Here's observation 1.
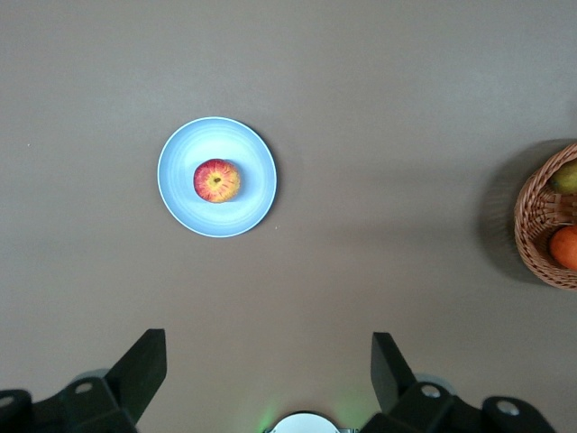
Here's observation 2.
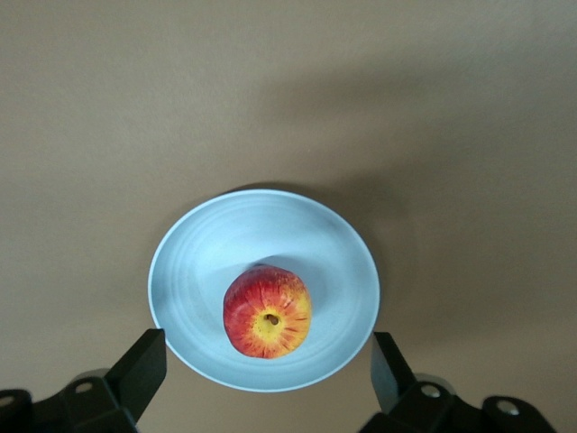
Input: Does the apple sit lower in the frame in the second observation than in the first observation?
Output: yes
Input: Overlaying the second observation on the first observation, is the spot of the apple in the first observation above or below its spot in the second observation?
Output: above
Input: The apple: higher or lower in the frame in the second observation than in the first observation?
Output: lower
